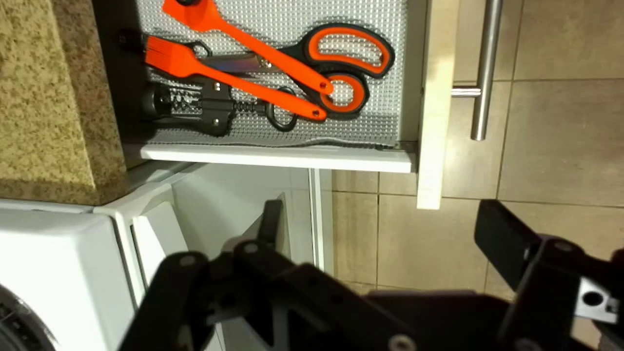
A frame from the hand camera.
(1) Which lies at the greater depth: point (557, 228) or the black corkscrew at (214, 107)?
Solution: Point (557, 228)
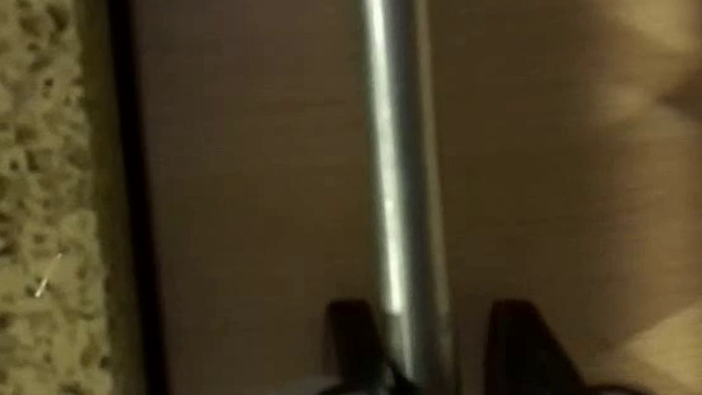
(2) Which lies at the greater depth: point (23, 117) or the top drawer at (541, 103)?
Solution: The top drawer at (541, 103)
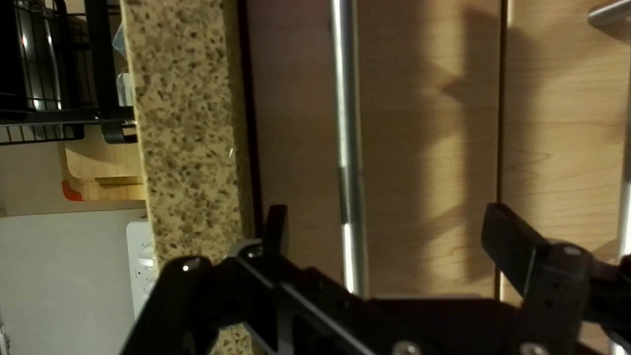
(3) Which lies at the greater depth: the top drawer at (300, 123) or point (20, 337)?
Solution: Point (20, 337)
